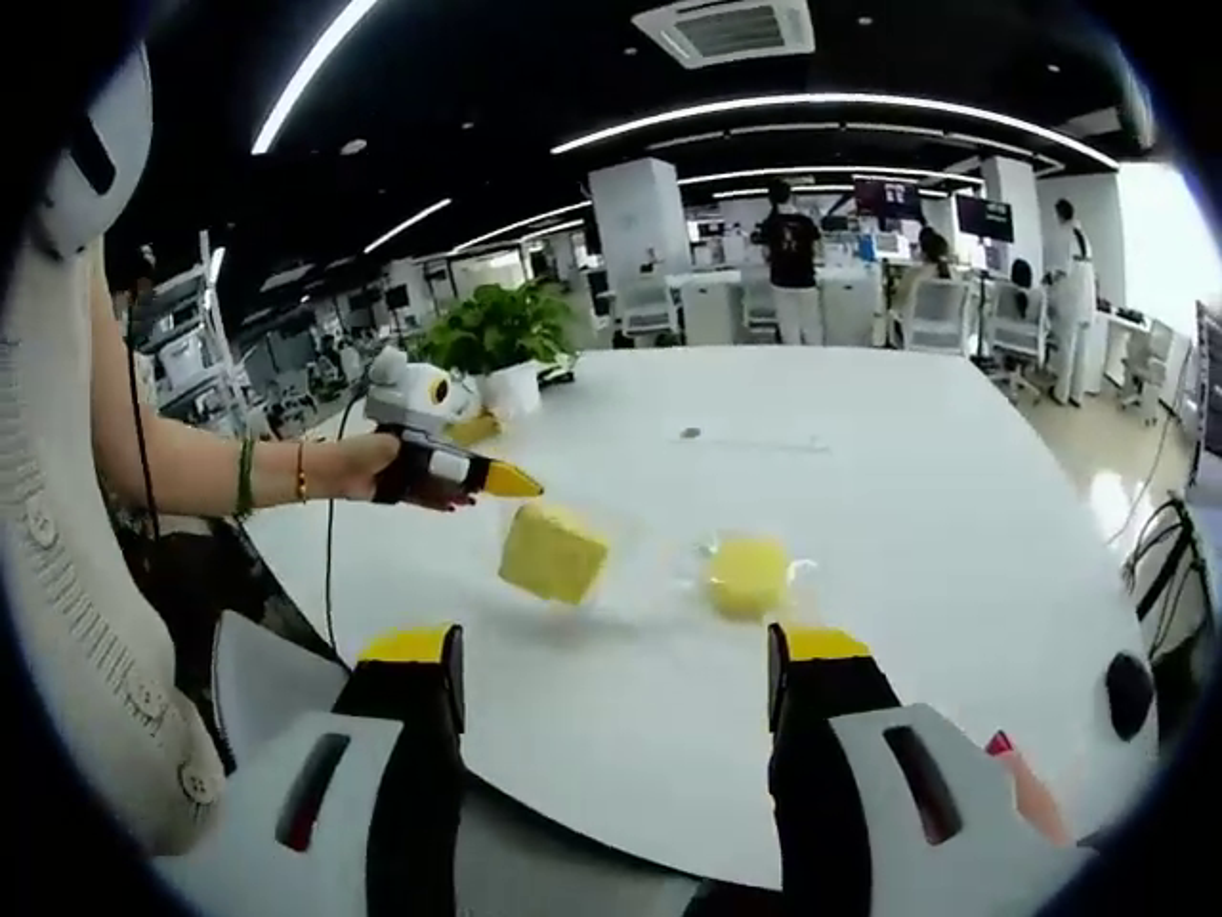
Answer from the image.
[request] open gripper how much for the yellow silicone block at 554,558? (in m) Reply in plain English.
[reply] Measured across, the yellow silicone block at 554,558 comes to 0.086 metres.
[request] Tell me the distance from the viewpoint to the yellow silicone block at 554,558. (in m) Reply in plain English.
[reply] From the lens, the yellow silicone block at 554,558 is about 0.346 metres away.
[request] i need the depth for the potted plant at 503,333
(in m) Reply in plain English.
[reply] Measured from the camera, the potted plant at 503,333 is 0.820 metres away.
